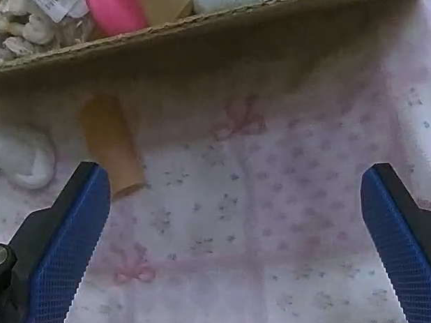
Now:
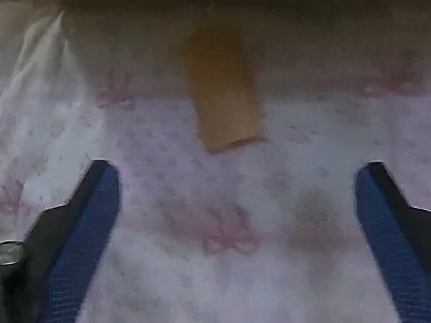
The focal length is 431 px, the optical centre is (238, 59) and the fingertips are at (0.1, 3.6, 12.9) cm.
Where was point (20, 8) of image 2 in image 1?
out of view
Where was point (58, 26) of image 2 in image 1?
out of view
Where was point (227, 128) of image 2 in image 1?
[118, 179]
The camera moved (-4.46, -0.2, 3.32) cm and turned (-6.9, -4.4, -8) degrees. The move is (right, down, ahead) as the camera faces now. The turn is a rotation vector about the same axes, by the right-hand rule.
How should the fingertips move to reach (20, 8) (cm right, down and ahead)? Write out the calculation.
Match in image 1: out of view, so can't triangulate
Estimated depth ≈ 24.2 cm
Right of the camera ≈ -13.5 cm
Down from the camera ≈ -3.2 cm
Offset = (right, down, depth) - fingertips = (-13.5, -3.2, 24.2) - (0.1, 3.6, 12.9) = (-13.6, -6.8, 11.3) cm
Between the fingers? no
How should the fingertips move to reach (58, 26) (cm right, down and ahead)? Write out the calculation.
Match in image 1: out of view, so can't triangulate
Estimated depth ≈ 23.1 cm
Right of the camera ≈ -10.3 cm
Down from the camera ≈ -1.9 cm
Offset = (right, down, depth) - fingertips = (-10.3, -1.9, 23.1) - (0.1, 3.6, 12.9) = (-10.4, -5.5, 10.2) cm
Between the fingers? no
